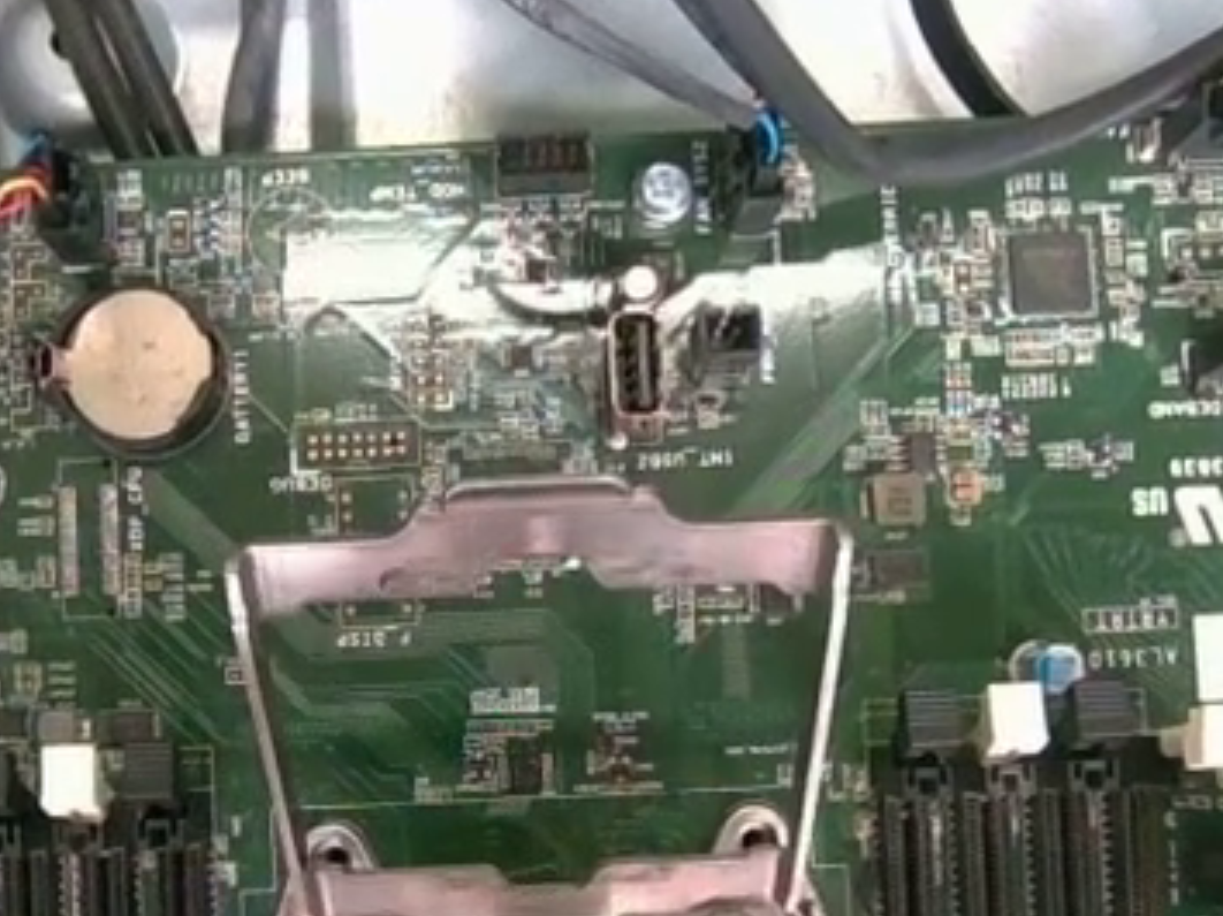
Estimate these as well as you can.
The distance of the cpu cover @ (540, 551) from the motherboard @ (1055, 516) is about 2.7 inches.
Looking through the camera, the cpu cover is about 7.1 inches away.
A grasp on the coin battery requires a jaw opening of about 0.9 inches.
